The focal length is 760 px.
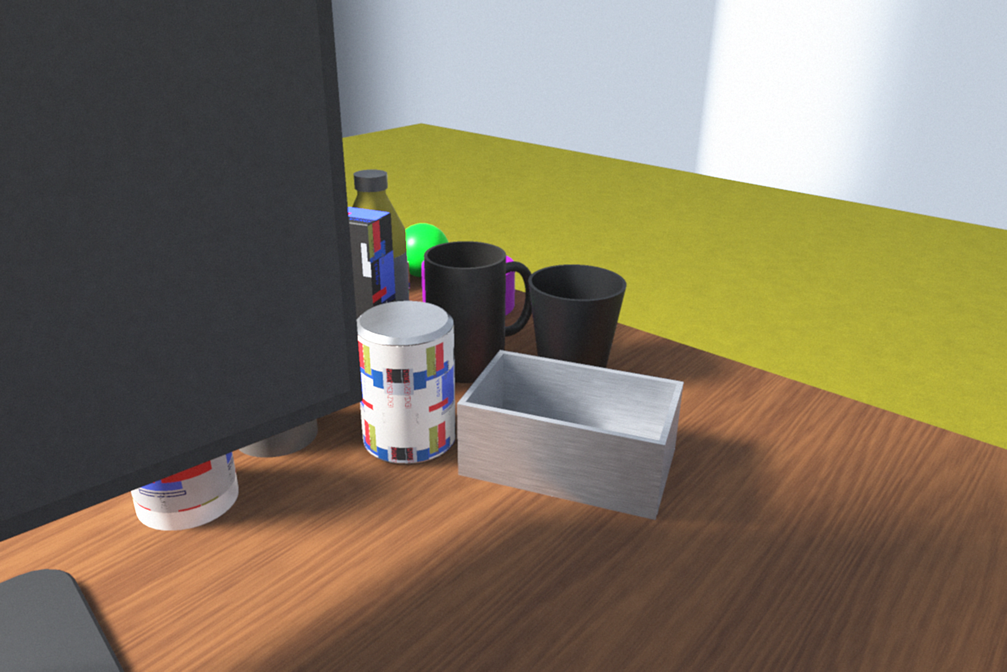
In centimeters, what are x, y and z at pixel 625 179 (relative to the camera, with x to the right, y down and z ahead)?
(81.9, -104.6, 510.1)

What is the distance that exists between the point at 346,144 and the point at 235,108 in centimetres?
589.5

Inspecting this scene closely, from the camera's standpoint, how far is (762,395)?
2.278 ft

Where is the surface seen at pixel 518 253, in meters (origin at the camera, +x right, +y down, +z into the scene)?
(0.076, -0.406, 3.762)

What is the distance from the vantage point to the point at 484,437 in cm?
55.7

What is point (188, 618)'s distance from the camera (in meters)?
0.450

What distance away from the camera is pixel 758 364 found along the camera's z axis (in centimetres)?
273.8

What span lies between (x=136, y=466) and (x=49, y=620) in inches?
4.73

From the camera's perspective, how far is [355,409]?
66.3 centimetres

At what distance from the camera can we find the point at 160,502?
20.04 inches

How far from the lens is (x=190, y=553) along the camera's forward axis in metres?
0.499

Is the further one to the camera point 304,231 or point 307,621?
point 307,621

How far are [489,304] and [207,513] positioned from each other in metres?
0.290

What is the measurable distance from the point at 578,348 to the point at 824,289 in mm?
3038

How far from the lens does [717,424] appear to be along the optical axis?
2.129ft

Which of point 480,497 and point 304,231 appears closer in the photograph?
point 304,231

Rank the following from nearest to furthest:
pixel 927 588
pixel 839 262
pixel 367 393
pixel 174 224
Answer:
pixel 174 224
pixel 927 588
pixel 367 393
pixel 839 262
